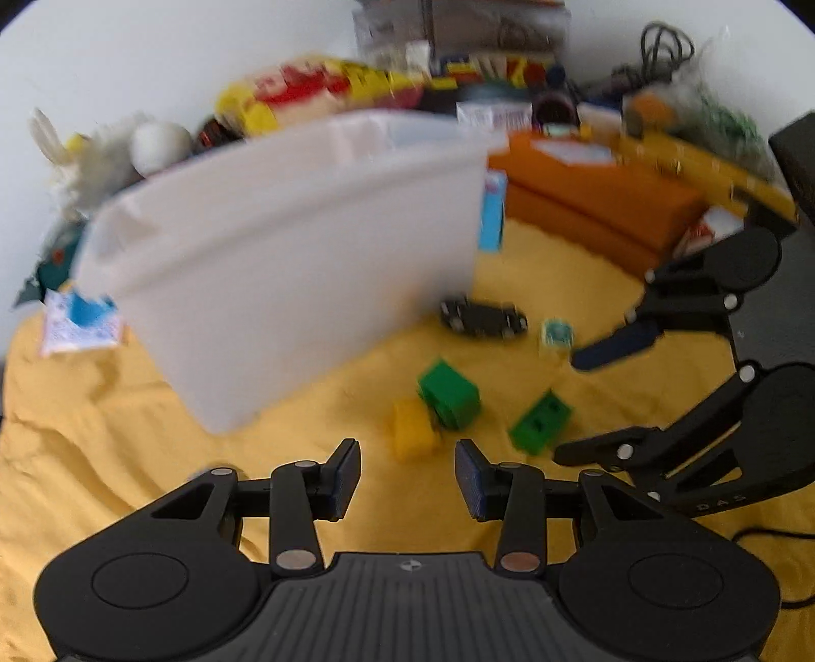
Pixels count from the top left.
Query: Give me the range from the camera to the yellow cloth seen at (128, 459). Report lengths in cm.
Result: 19.9 cm
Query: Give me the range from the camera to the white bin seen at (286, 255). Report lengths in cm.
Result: 17.7 cm
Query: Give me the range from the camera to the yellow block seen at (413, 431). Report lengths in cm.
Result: 20.4 cm
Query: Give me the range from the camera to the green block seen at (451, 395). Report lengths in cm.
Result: 20.6 cm
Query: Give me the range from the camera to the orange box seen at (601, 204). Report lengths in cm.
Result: 31.5 cm
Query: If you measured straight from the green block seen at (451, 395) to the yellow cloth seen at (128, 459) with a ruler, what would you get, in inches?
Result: 8.5 in
